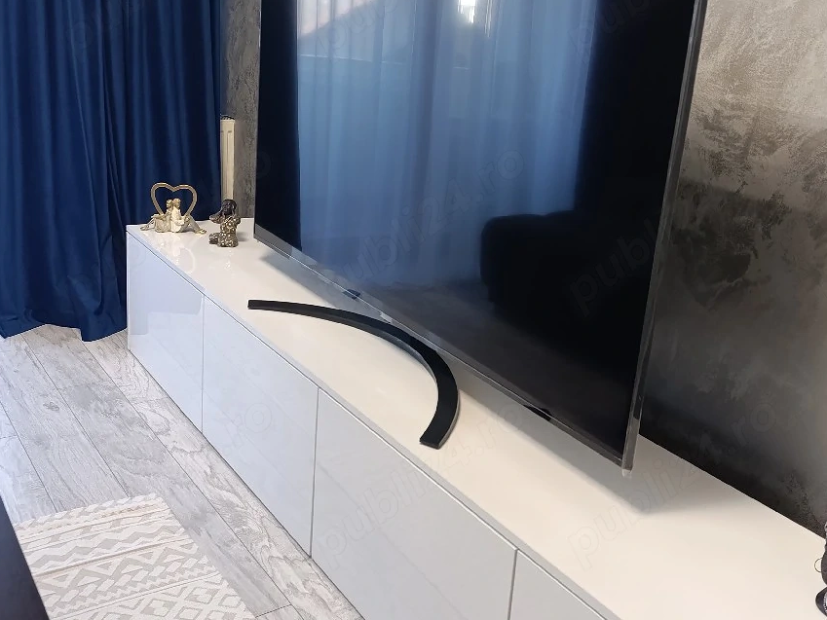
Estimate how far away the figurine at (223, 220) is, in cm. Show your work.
Endpoints: (225, 198), (225, 247)
Real size ≈ 14.4 cm
Size in the image = 247 - 198 = 49 px
Focal length ≈ 860 px
Depth = focal length × real size / size in the image = 860 × 14.4 / 49 = 252.7 cm
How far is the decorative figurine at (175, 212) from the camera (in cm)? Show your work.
Endpoints: (143, 229), (205, 229)
Real size ≈ 18.9 cm
Size in the image = 205 - 143 = 62 px
Depth = focal length × real size / size in the image = 860 × 18.9 / 62 = 262.2 cm
